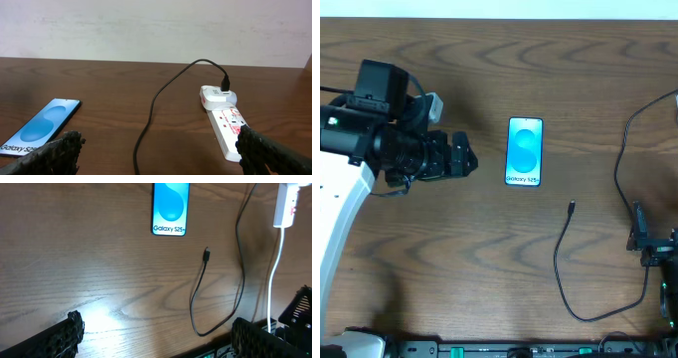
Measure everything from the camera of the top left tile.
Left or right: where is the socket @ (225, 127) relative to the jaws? right
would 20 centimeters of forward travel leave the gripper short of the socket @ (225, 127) no
